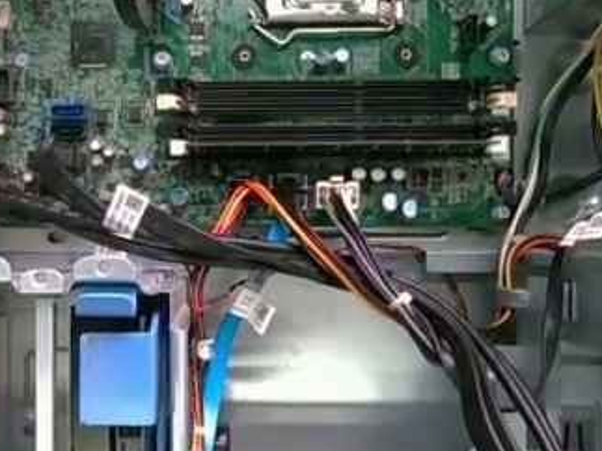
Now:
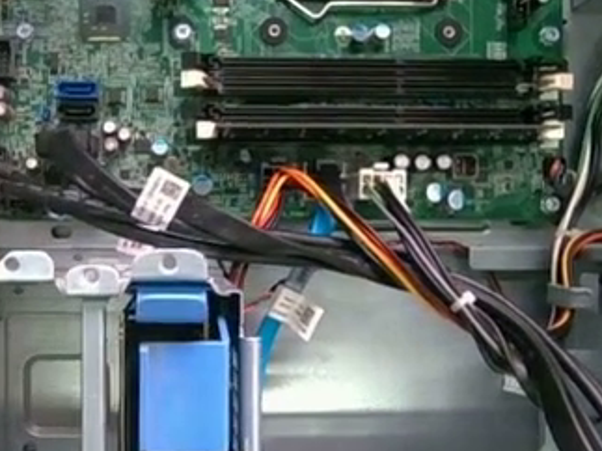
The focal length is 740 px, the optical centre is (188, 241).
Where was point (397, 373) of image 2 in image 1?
[362, 367]
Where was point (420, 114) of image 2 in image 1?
[377, 131]
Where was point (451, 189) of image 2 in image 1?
[406, 198]
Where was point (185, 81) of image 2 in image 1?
[160, 104]
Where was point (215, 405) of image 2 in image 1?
[142, 385]
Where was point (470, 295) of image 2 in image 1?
[407, 295]
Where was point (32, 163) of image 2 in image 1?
[28, 177]
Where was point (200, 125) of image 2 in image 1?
[173, 144]
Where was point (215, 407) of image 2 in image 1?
[142, 387]
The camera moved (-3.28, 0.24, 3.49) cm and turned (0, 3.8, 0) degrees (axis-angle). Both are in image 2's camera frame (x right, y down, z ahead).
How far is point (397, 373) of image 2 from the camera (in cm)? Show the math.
Same point in image 1: (362, 367)
Lens distortion: small
With the camera's turn undone = (362, 367) rotated by (0, -3.8, 0) degrees = (311, 365)
Shift in x = 311 - 397 = -86 px
Pixels from centre = 311 - 188 = 123 px
Depth = (focal length * move right - pixels from centre * move ahead) / shift = (740 * (-3.28) - 123 * 3.49) / (-86) = (-2427.2 - 429.27) / (-86) = -2856.47 / (-86) = 33.2 cm
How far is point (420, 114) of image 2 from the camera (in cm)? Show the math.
Same point in image 1: (377, 131)
Lens distortion: small
With the camera's turn undone = (377, 131) rotated by (0, -3.8, 0) degrees = (326, 133)
Shift in x = 326 - 420 = -94 px
Pixels from centre = 326 - 188 = 138 px
Depth = (focal length * move right - pixels from centre * move ahead) / shift = (740 * (-3.28) - 138 * 3.49) / (-94) = (-2427.2 - 481.62) / (-94) = -2908.82 / (-94) = 30.9 cm
